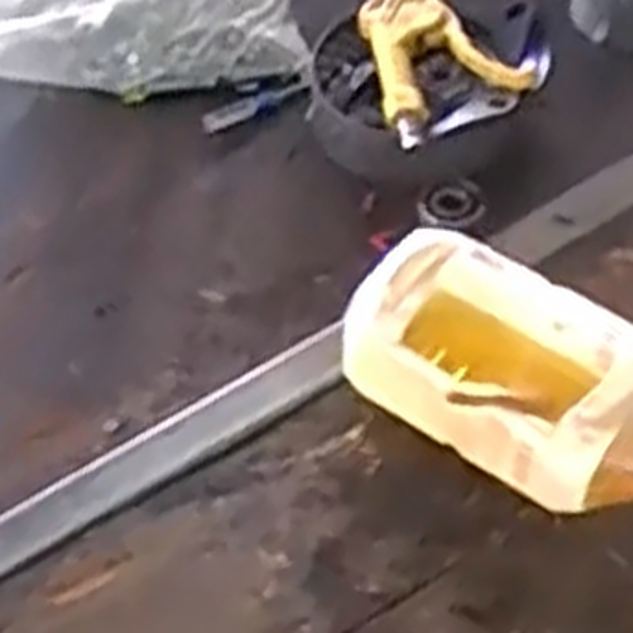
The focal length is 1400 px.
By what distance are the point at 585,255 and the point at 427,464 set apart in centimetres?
17.9

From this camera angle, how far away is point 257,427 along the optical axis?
2.541ft

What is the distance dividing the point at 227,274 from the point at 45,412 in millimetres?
146

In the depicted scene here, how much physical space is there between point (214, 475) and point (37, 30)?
0.341 meters

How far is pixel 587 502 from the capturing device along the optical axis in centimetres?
72.7

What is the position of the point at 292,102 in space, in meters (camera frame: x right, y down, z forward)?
(-0.017, -0.138, 0.936)

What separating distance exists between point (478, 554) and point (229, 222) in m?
0.272

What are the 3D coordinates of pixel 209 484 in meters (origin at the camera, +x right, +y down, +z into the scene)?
(-0.058, 0.091, 0.751)

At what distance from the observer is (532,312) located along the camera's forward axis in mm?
769

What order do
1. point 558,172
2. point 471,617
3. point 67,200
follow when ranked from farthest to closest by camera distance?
point 558,172, point 67,200, point 471,617

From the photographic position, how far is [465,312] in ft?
2.463

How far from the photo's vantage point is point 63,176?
2.963ft

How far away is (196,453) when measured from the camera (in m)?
0.765

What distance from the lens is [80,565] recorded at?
2.349ft

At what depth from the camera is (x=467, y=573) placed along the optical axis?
0.721 meters

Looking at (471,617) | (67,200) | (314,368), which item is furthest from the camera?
(67,200)

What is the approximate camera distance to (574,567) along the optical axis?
28.28 inches

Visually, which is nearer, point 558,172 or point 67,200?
point 67,200

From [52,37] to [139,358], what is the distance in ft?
0.836

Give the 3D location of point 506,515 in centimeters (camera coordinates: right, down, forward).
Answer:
(10.0, 10.5, 74.1)

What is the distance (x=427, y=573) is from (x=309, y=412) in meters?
0.115

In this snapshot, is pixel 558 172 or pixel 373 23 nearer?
pixel 373 23

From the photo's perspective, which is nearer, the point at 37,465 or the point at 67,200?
the point at 37,465
